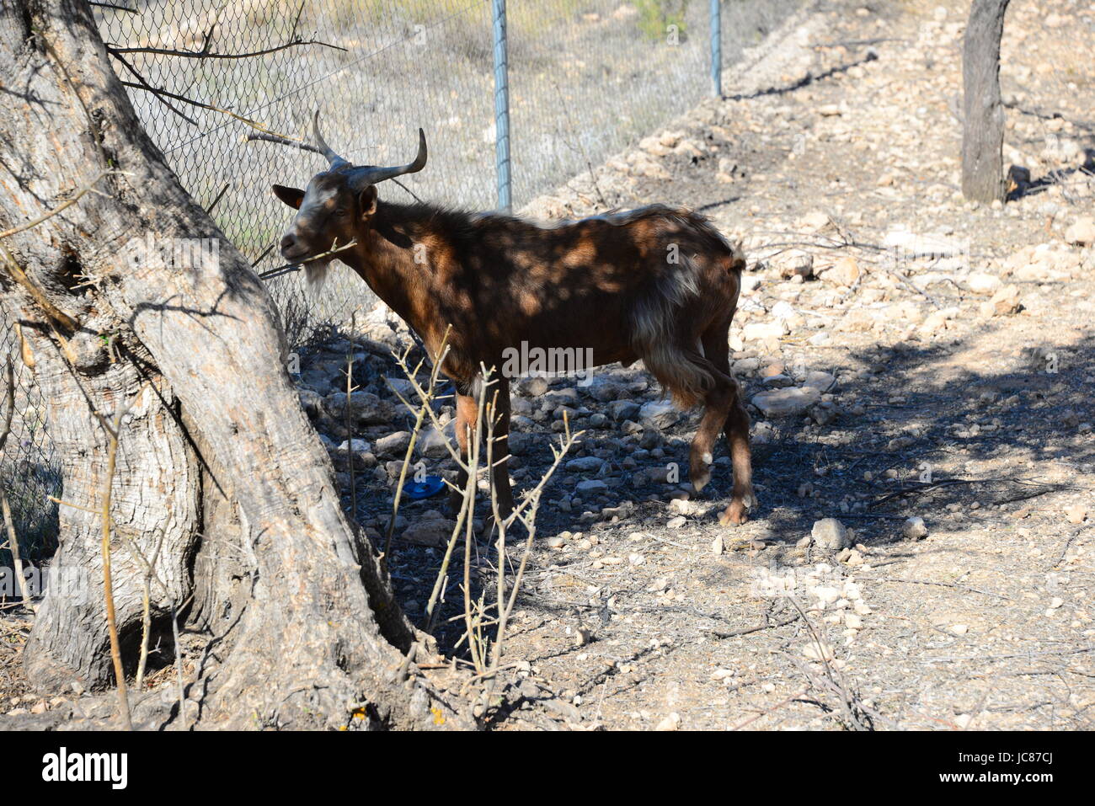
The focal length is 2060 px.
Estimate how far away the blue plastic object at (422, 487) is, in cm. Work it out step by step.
Opposite edges: (403, 493), (445, 483)
Actual size ≈ 24.1 cm
Size in the image = √((445 - 403)² + (493 - 483)²) = 43 px
Depth = focal length × actual size / size in the image = 2060 × 24.1 / 43 = 1154.6 cm
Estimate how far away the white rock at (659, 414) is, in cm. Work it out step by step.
Opposite edges: (638, 414), (681, 414)
Actual size ≈ 27.4 cm
Size in the image = 681 - 638 = 43 px
Depth = focal length × actual size / size in the image = 2060 × 27.4 / 43 = 1312.7 cm
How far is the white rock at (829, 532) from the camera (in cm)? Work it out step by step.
Opposite edges: (811, 535), (853, 535)
Actual size ≈ 20.0 cm
Size in the image = 853 - 811 = 42 px
Depth = focal length × actual size / size in the image = 2060 × 20.0 / 42 = 981.0 cm
